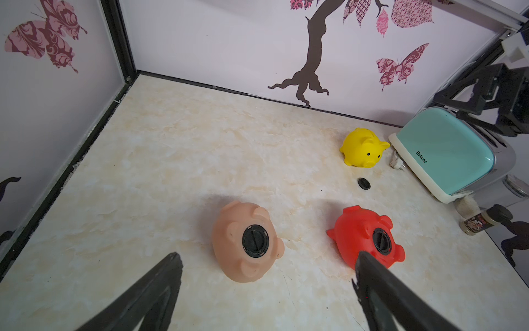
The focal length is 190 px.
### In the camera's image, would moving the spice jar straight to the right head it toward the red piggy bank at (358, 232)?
no

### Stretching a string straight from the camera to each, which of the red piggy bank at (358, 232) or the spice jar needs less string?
the red piggy bank

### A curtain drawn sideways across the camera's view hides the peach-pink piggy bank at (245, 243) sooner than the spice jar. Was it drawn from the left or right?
left

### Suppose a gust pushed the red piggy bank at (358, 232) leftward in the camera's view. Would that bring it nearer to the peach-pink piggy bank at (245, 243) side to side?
yes

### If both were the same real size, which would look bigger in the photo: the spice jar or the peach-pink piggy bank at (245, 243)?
the peach-pink piggy bank

